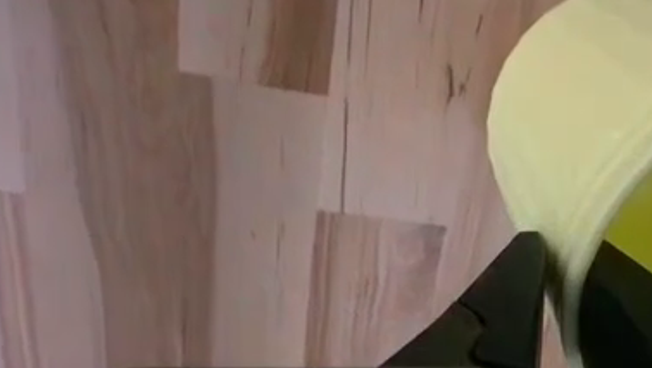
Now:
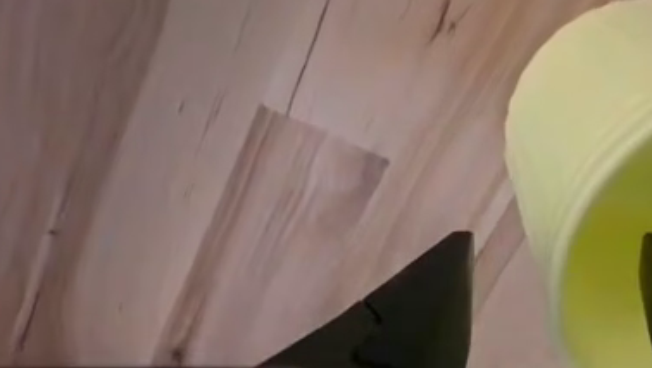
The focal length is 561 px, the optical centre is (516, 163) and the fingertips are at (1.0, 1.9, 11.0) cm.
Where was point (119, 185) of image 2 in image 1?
[223, 317]
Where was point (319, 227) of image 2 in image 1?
[401, 303]
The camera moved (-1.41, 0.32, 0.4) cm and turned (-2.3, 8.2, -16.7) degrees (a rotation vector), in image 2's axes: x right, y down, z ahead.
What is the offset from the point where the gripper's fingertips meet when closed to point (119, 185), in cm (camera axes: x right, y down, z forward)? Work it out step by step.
In image 1: (223, 317)
Lens distortion: small
Without the rotation = (223, 317) rotated by (2.3, -8.2, 16.7) degrees = (83, 196)
Disparity in x = 83 - 119 = -36 px
Pixels from centre = 83 - 516 = -433 px
Depth = (focal length * move right - pixels from centre * move ahead) / disparity = (561 * (-1.41) - (-433) * 0.4) / (-36) = (-791.01 - (-173.2)) / (-36) = -617.81 / (-36) = 17.2 cm
Right of the camera = (x - centre x) * depth / focal length = (119 - 516) * 17.2 / 561 = -12.2 cm
Down from the camera = (y - centre y) * depth / focal length = (185 - 163) * 17.2 / 561 = 0.7 cm
Offset = (right, down, depth) - fingertips = (-12.2, 0.7, 17.2) - (1.0, 1.9, 11.0) = (-13.2, -1.2, 6.2) cm
Between the fingers? no
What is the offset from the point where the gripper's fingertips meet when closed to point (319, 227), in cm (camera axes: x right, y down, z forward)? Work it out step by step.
In image 1: (401, 303)
Lens distortion: small
Without the rotation = (401, 303) rotated by (2.3, -8.2, 16.7) degrees = (282, 233)
Disparity in x = 282 - 319 = -37 px
Pixels from centre = 282 - 516 = -234 px
Depth = (focal length * move right - pixels from centre * move ahead) / disparity = (561 * (-1.41) - (-234) * 0.4) / (-37) = (-791.01 - (-93.6)) / (-37) = -697.41 / (-37) = 18.8 cm
Right of the camera = (x - centre x) * depth / focal length = (319 - 516) * 18.8 / 561 = -6.6 cm
Down from the camera = (y - centre y) * depth / focal length = (227 - 163) * 18.8 / 561 = 2.1 cm
Offset = (right, down, depth) - fingertips = (-6.6, 2.1, 18.8) - (1.0, 1.9, 11.0) = (-7.6, 0.2, 7.8) cm
Between the fingers? no
